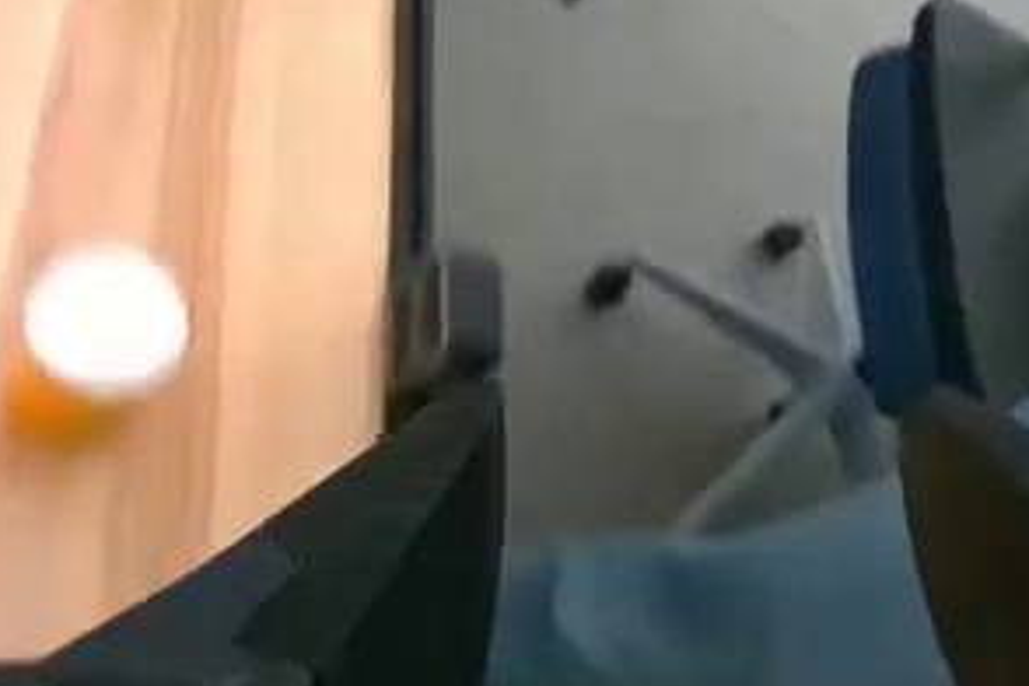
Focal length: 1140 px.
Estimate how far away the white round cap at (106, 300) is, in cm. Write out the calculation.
True size ≈ 4.8 cm
Opposite edges: (106, 246), (106, 400)
Apparent size = 400 - 246 = 154 px
Depth = focal length × true size / apparent size = 1140 × 4.8 / 154 = 35.5 cm
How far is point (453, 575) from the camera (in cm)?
8.3
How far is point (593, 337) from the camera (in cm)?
160.8
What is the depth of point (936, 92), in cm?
126.3
